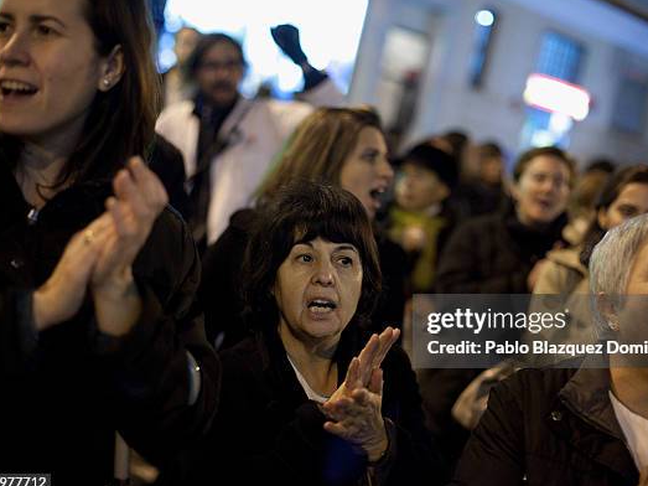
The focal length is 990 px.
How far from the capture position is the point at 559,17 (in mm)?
17697

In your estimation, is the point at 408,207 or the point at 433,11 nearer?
the point at 408,207

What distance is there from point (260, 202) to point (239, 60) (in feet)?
5.37

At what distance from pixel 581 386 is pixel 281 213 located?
38.7 inches

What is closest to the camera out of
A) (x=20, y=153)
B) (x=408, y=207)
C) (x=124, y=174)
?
(x=124, y=174)

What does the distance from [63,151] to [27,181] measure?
10 centimetres

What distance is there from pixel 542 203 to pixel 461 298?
2.10 metres

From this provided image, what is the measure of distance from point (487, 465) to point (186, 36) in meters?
3.88

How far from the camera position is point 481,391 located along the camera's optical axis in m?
3.70

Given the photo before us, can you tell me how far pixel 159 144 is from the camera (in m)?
3.62

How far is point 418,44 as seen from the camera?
640 inches

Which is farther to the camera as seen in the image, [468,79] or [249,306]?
[468,79]

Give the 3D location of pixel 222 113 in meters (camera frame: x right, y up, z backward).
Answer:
(-0.54, 0.69, -5.28)

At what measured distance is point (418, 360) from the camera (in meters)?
3.11

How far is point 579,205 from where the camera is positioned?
5850 millimetres

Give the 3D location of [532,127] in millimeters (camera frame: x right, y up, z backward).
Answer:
(3967, 2208, -18774)

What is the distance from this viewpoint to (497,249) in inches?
212

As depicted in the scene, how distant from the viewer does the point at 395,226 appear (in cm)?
652

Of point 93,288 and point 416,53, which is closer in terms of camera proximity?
point 93,288

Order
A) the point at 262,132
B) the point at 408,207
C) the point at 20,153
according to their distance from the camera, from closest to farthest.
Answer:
the point at 20,153
the point at 262,132
the point at 408,207

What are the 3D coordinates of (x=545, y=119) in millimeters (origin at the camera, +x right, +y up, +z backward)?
(4237, 2356, -18816)

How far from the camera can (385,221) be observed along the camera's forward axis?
5342mm

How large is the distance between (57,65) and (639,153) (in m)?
20.8
